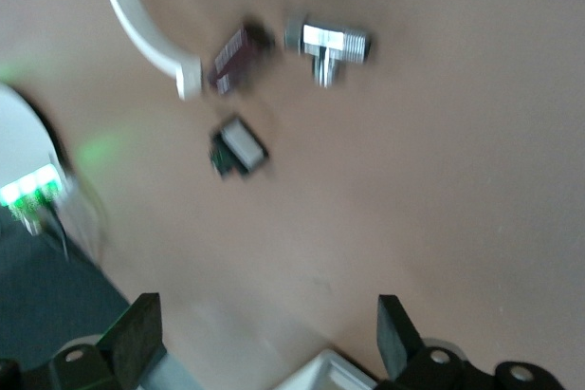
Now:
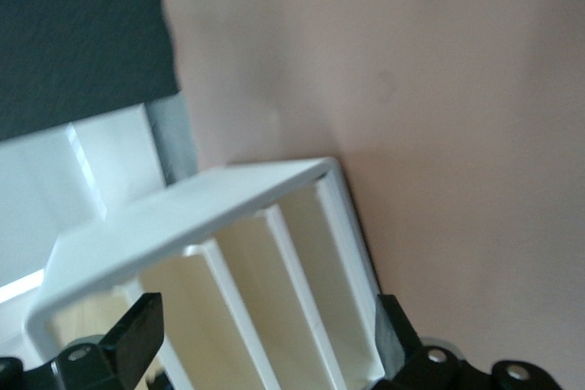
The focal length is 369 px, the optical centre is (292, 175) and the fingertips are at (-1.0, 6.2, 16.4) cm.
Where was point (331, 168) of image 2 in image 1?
[330, 358]
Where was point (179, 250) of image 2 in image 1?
out of view
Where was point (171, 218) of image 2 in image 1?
out of view
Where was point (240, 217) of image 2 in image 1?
out of view
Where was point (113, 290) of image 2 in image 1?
out of view
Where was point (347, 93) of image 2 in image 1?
[304, 301]
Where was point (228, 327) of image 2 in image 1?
out of view
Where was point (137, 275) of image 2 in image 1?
out of view
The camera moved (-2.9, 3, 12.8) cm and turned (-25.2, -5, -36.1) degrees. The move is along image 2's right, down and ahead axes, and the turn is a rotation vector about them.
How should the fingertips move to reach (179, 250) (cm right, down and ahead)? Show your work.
Same point in image 1: out of view, so can't triangulate
Depth by eye ≈ 30.3 cm
Right of the camera = (x - centre x) × depth / focal length = (179 - 292) × 30.3 / 369 = -9.3 cm
Down from the camera = (y - centre y) × depth / focal length = (250 - 175) × 30.3 / 369 = 6.2 cm
Offset = (right, down, depth) - fingertips = (-9.3, 6.2, 30.3) - (-1.0, 6.2, 16.4) = (-8.3, 0.0, 13.9) cm
Is that point where the fingertips would close? no
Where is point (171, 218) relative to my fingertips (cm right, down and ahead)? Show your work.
Same point in image 1: out of view, so can't triangulate
Depth by eye ≈ 38.6 cm
Right of the camera = (x - centre x) × depth / focal length = (171 - 292) × 38.6 / 369 = -12.7 cm
Down from the camera = (y - centre y) × depth / focal length = (218 - 175) × 38.6 / 369 = 4.5 cm
Offset = (right, down, depth) - fingertips = (-12.7, 4.5, 38.6) - (-1.0, 6.2, 16.4) = (-11.7, -1.7, 22.2) cm
Is that point where the fingertips would close? no
